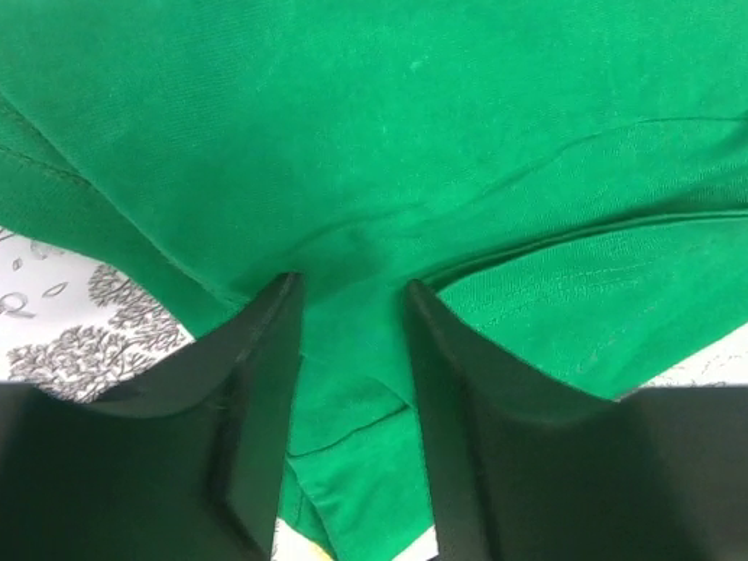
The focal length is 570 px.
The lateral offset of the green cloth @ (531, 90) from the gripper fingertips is 4.8 centimetres to the right.
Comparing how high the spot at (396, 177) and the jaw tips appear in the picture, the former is higher.
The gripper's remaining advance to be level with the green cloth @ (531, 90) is 4.0 centimetres.
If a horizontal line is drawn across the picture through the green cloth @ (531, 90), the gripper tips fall below it.
